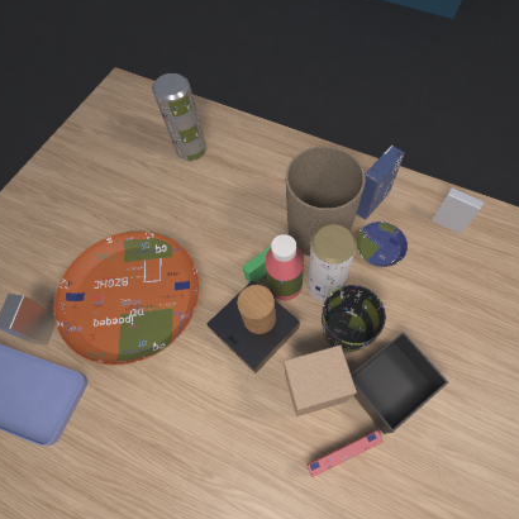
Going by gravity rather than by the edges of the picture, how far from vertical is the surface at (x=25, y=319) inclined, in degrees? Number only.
0
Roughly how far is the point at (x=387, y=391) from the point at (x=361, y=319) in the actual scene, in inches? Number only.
4.0
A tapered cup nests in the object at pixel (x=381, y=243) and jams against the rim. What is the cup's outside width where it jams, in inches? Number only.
2.9
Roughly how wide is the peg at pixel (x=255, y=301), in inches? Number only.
1.7
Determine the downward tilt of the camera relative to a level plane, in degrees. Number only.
63
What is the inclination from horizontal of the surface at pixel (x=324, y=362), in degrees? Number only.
0
